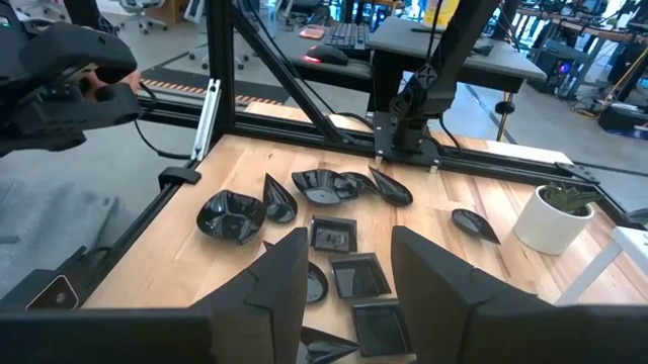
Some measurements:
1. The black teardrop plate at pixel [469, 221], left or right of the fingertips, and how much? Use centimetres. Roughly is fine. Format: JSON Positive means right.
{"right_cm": 21}
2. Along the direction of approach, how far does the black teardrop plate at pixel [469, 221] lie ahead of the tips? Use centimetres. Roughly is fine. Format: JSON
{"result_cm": 35}
